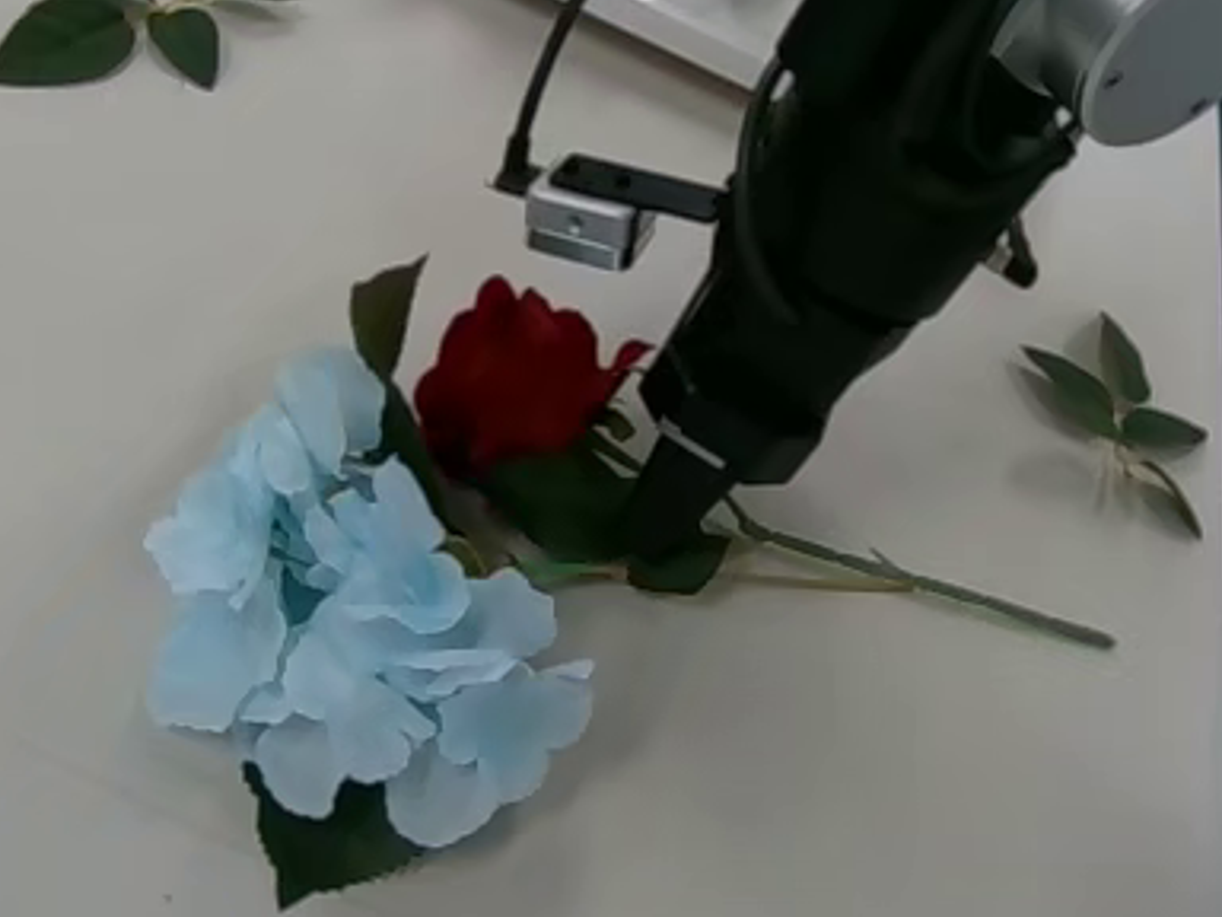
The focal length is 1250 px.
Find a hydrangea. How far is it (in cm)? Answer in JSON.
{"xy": [364, 619], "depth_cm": 35.7}
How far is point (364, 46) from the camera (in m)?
0.663
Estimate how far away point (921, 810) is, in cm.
46.2
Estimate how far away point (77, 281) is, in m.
0.503
